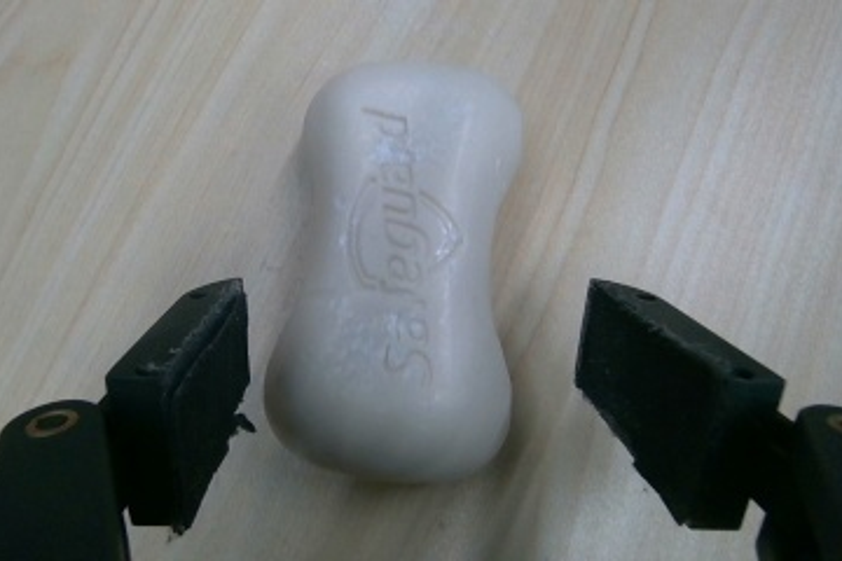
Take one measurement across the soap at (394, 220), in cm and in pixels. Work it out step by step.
True size ≈ 8.8 cm
Edge pixels: (383, 479), (401, 64)
Size in pixels = sqrt((401 - 383)^2 + (479 - 64)^2) = 415 px
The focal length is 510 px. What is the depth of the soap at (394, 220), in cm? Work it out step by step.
Depth = focal length * true size / size in pixels = 510 * 8.8 / 415 = 10.8 cm
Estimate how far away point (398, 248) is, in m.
0.10
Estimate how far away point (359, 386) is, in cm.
9.5
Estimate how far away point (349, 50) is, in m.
0.15
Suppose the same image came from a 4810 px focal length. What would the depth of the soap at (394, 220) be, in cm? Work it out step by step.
Depth = focal length * true size / size in pixels = 4810 * 8.8 / 415 = 102.0 cm
